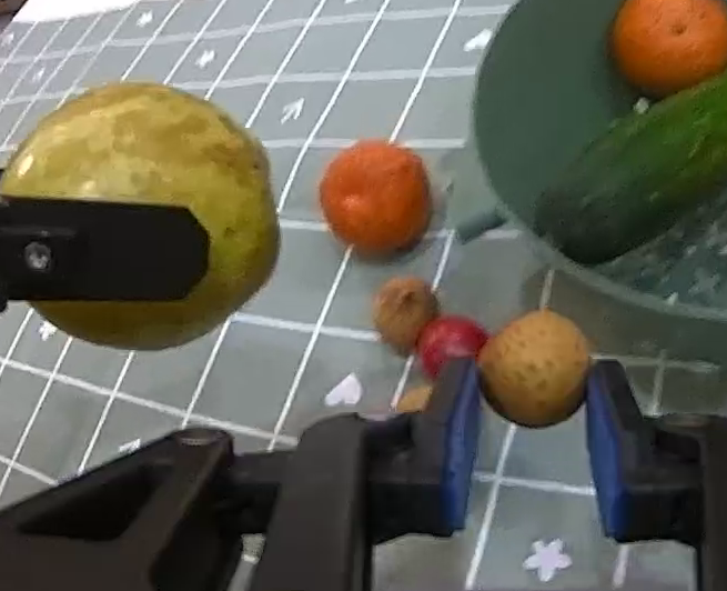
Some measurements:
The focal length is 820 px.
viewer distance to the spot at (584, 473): 265 mm
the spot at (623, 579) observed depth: 240 mm
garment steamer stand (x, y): Not in the image
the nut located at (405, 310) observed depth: 308 mm
